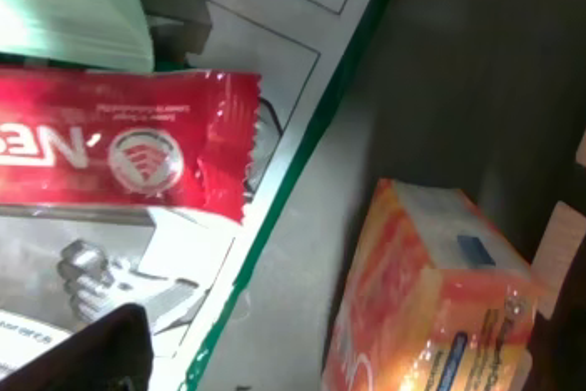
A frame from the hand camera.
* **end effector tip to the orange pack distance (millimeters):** 20
